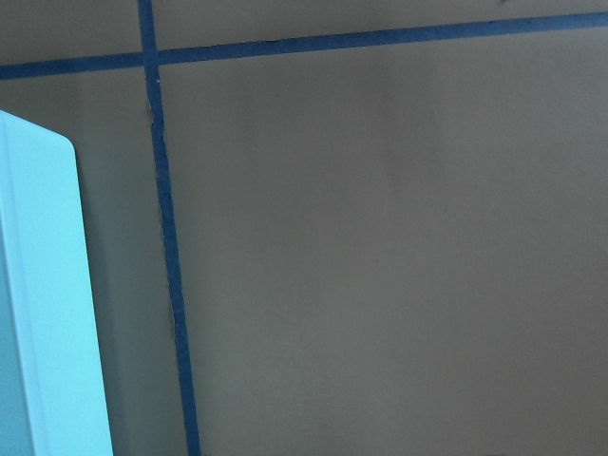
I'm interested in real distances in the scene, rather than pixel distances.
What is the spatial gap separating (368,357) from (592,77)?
269 mm

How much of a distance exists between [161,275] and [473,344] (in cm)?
24.5

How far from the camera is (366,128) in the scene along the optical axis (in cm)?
32.6

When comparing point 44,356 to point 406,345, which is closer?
point 44,356

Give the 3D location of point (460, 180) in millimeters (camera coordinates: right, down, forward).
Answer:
(116, -35, 330)

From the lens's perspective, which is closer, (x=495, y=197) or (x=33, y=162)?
(x=33, y=162)

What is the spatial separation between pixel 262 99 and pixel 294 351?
19.2 centimetres

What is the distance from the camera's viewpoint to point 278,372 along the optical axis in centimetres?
34.0

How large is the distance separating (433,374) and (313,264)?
0.419 ft

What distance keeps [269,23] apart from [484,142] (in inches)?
7.15

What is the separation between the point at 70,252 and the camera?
0.30 m

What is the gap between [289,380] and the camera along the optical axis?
1.116ft

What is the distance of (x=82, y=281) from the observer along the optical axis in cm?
31.2

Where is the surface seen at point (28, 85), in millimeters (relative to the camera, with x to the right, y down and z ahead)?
(-203, -104, 320)

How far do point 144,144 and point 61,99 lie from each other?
69 mm

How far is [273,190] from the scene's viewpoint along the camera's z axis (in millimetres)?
329

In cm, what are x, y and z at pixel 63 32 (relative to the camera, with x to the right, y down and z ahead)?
(-17.6, -14.1, 31.8)

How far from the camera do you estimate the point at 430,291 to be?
33.6cm

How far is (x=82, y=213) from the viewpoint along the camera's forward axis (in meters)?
0.33

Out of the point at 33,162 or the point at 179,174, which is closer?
the point at 33,162

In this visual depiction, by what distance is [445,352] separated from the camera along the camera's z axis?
1.115 feet
